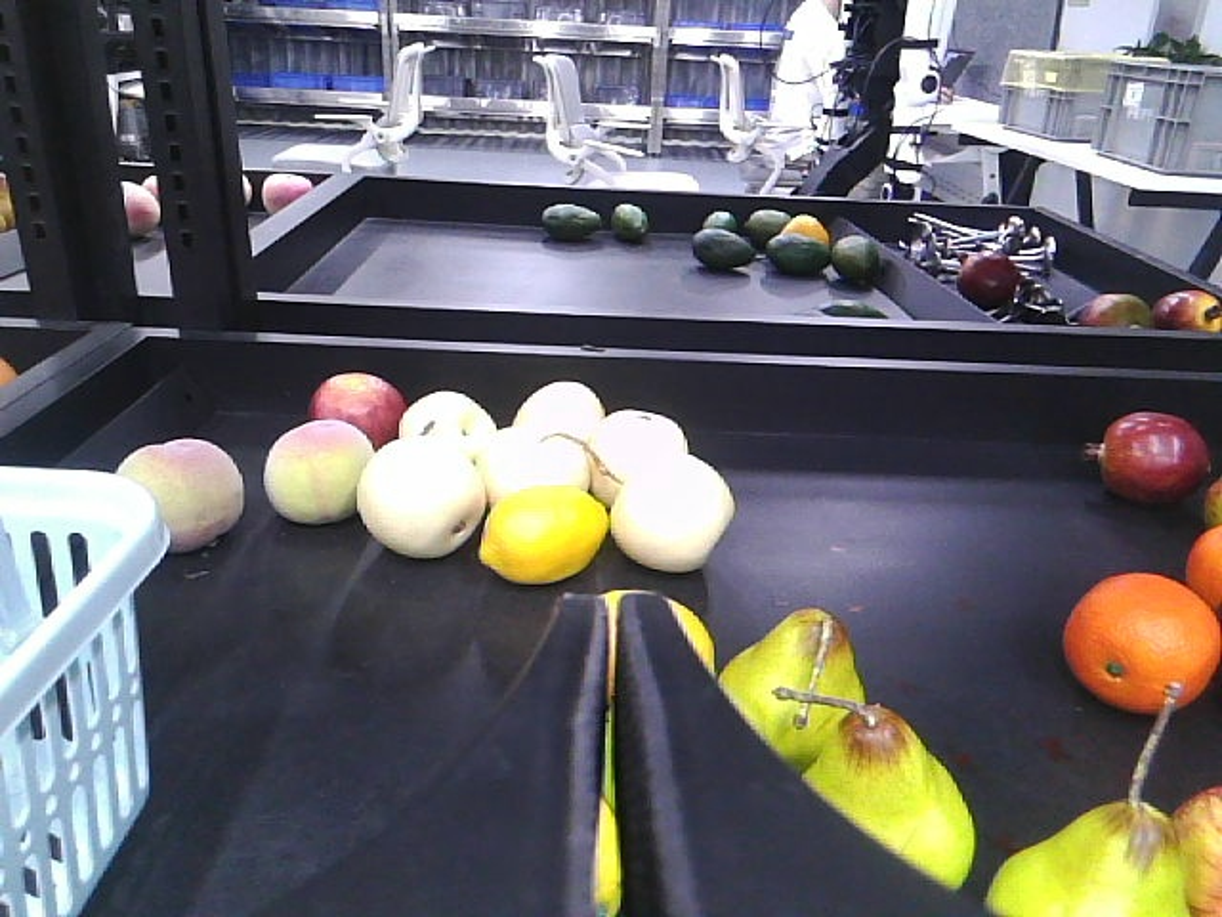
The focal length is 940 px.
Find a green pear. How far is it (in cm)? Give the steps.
Location: (875, 772)
Endpoints: (834, 736), (974, 846)
Span in pixels = sqrt((974 - 834)^2 + (846 - 736)^2) = 178 px
Actual span ≈ 7.3 cm
Distance = focal length * actual span / span in pixels = 940 * 7.3 / 178 = 38.6 cm
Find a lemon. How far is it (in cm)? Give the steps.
Location: (545, 533)
Endpoints: (482, 534), (606, 534)
Span in pixels = 606 - 482 = 124 px
Actual span ≈ 8.3 cm
Distance = focal length * actual span / span in pixels = 940 * 8.3 / 124 = 62.9 cm
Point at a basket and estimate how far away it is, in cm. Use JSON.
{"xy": [83, 533], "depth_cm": 41.3}
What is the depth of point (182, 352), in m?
0.846
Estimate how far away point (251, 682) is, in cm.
53.2
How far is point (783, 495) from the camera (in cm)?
76.6
